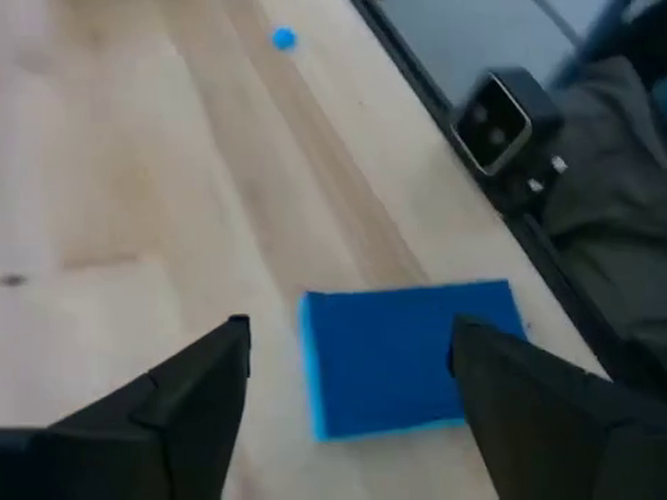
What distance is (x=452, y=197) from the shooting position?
0.27m

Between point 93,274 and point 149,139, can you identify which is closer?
point 93,274

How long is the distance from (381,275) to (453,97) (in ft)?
0.48

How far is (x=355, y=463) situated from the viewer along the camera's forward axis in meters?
0.19

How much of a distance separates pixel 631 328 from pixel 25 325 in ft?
1.74

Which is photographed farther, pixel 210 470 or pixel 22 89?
pixel 22 89

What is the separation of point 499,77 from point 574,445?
219mm

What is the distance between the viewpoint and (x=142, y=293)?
199 mm

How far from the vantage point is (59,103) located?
23.8cm

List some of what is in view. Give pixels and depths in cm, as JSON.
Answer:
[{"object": "sponge", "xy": [413, 360], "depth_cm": 19.9}]

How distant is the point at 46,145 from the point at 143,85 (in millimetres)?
65

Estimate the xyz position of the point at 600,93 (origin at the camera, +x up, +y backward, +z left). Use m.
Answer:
(0.205, -0.605, -0.350)

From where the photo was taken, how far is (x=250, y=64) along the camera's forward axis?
28.4 centimetres

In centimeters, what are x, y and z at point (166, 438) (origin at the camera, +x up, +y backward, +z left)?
(-2.5, -5.8, 2.2)

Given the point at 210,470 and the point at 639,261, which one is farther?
the point at 639,261

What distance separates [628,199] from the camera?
531 millimetres

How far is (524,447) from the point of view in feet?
0.25

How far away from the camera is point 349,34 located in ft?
1.05
